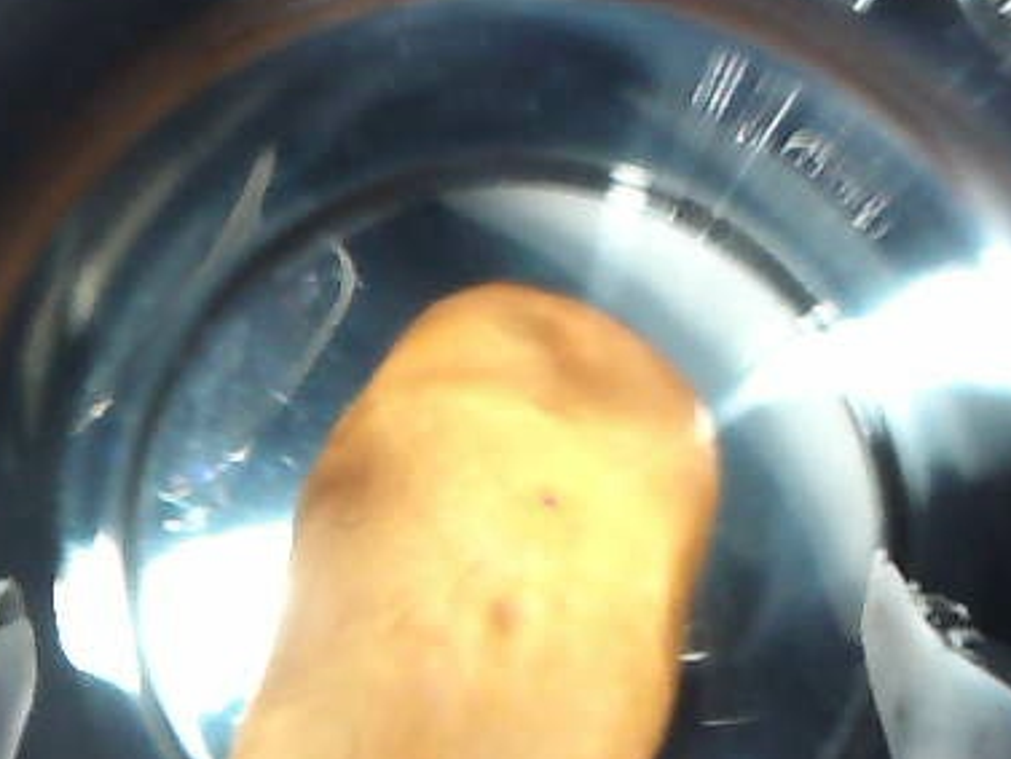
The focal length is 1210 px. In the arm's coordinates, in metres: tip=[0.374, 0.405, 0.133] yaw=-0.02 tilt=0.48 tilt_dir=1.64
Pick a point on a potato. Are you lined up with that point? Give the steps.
Potato: at (476, 618)
Spot straight below the gripper: (461, 609)
Gap right in the picture ~ 0.002 m
Gap up in the picture ~ -0.002 m
Picture right, in the arm's axes = (cos(yaw), sin(yaw)) = (cos(-0.02), sin(-0.02)) = (1.000, -0.020)
Picture up, in the arm's axes = (-sin(yaw), cos(yaw)) = (0.020, 1.000)
Move = gap right * picture right + gap up * picture up = 0.002 * (1.000, -0.020) + (-0.002) * (0.020, 1.000) = (0.002, -0.002) m
Goal = tip + move = (0.374, 0.405) + (0.002, -0.002) = (0.376, 0.403) m
Distance to move = sqrt(0.002**2 + (-0.002)**2) = 0.003 m
Lined up (within 0.02 m)? 0.003 < 0.02, so yes
